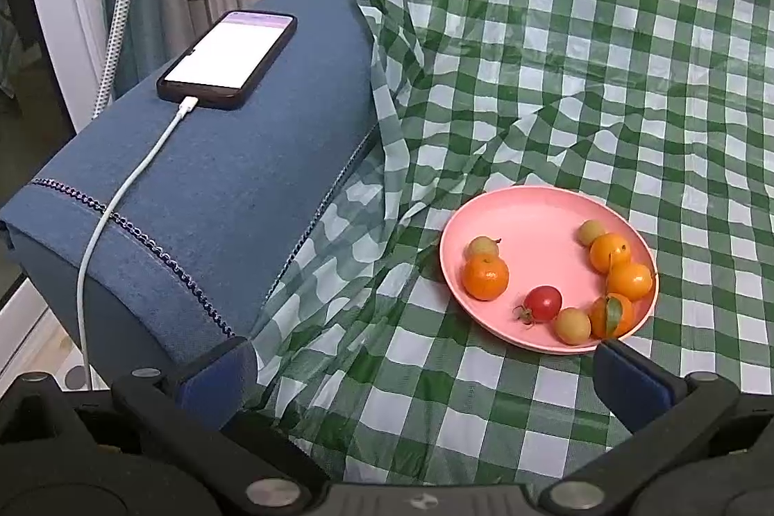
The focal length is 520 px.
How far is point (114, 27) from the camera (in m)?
0.656
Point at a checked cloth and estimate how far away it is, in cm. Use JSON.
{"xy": [682, 24], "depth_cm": 65.1}
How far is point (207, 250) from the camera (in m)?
0.310
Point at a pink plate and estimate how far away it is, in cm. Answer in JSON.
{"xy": [536, 221], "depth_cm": 50.7}
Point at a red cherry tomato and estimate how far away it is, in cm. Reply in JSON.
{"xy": [539, 306], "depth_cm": 40.8}
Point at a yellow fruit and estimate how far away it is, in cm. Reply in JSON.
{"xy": [609, 250], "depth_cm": 44.9}
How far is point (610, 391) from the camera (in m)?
0.127
